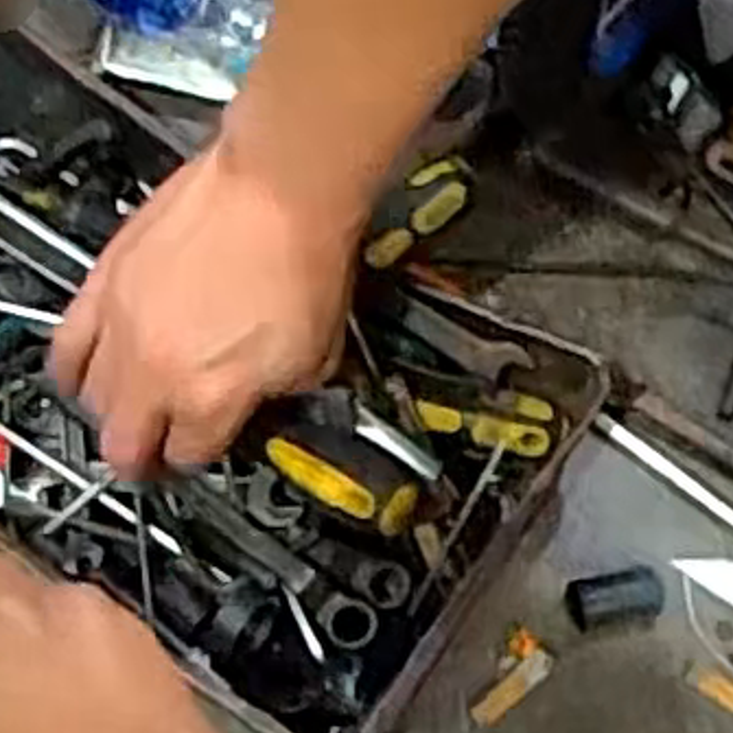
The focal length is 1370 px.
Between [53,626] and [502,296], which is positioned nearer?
[53,626]

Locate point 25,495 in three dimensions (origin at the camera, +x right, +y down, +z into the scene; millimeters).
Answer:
(-161, 61, 638)

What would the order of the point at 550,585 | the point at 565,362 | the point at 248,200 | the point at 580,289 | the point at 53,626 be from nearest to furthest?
the point at 53,626 → the point at 248,200 → the point at 565,362 → the point at 550,585 → the point at 580,289

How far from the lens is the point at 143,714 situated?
139 mm

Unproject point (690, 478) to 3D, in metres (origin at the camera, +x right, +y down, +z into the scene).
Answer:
(0.160, 0.056, 0.694)

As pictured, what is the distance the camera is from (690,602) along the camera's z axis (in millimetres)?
669

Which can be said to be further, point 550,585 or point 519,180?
point 519,180

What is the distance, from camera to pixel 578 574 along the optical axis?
0.675 meters

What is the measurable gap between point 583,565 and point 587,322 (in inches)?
5.29

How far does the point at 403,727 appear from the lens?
63.8 centimetres

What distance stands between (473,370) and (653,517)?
0.447ft

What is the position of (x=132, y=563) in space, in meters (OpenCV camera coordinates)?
(-0.110, 0.092, 0.636)

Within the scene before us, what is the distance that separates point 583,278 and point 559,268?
0.014 meters

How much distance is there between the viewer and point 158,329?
501 mm

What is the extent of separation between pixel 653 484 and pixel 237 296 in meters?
0.289

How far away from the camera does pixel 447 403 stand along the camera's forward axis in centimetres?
62.0

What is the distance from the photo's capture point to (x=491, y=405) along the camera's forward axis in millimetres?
623

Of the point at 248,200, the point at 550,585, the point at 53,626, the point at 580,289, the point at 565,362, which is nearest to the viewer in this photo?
the point at 53,626

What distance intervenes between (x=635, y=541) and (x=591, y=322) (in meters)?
0.122

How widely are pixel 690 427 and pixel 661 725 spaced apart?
5.85 inches

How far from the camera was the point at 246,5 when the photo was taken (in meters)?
0.737

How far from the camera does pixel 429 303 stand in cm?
61.5

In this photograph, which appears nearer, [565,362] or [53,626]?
[53,626]
